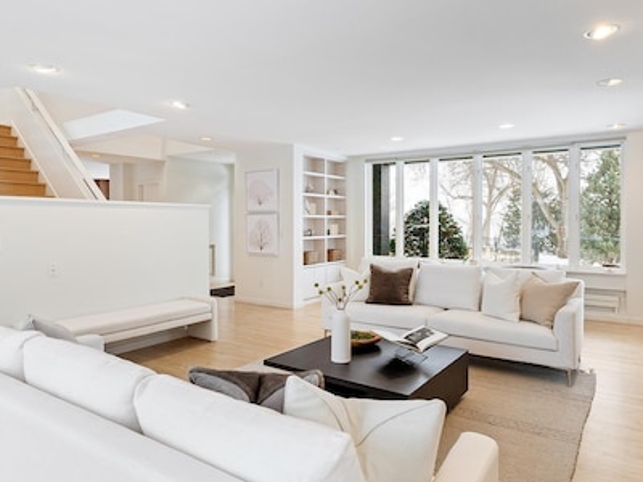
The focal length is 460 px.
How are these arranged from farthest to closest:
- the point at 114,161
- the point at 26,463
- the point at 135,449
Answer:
the point at 114,161 → the point at 26,463 → the point at 135,449

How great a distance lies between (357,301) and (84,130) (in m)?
4.68

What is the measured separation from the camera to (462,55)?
2.97 m

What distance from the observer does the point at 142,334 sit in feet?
14.0

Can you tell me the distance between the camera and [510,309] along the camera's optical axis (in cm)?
394

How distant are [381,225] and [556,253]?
267 centimetres

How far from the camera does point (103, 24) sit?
2.57 metres

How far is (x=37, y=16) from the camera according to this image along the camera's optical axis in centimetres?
246

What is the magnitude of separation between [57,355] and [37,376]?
11cm

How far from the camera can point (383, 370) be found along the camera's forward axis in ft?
9.55

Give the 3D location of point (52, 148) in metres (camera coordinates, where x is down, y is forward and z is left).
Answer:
(-1.18, 5.97, 3.43)

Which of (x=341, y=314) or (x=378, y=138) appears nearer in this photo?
(x=341, y=314)

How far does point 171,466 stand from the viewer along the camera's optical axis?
41.9 inches

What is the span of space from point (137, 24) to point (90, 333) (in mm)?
2466

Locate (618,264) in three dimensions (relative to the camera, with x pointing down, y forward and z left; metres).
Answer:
(0.29, 5.71, -3.73)

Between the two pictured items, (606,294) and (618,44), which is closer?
(618,44)

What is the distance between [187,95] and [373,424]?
139 inches

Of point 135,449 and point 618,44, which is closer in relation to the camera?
point 135,449

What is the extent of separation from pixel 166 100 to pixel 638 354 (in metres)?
4.97

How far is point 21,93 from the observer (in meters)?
6.53

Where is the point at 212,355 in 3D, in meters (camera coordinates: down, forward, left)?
(1.08, 4.40, 1.01)

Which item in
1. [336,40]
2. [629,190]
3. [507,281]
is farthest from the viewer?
[629,190]

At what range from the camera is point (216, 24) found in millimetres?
2565
